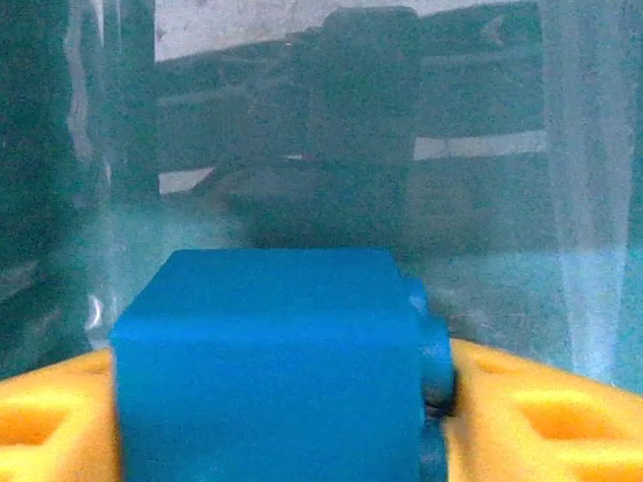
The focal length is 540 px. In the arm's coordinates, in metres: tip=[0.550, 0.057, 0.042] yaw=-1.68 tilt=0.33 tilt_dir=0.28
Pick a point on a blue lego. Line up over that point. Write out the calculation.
Blue lego: pixel (266, 377)
Where the gripper would land: (295, 366)
Offset right in the image ≈ -0.001 m
Offset up in the image ≈ 0.011 m (measured parallel to the ground, though from here the point appears below the landing spot)
Image right, in the arm's axes = (cos(yaw), sin(yaw)) = (cos(-1.68), sin(-1.68)) = (-0.109, -0.994)
Image up, in the arm's axes = (-sin(yaw), cos(yaw)) = (0.994, -0.109)
Move = offset right * image right + offset up * image up = -0.001 * (-0.109, -0.994) + 0.011 * (0.994, -0.109) = (0.011, 0.000) m
Target = tip + move = (0.550, 0.057) + (0.011, 0.000) = (0.561, 0.057) m
Distance to move = sqrt(0.011^2 + 0.000^2) = 0.011 m
Lined up before the move (within 0.02 m)? 0.011 < 0.02, so yes
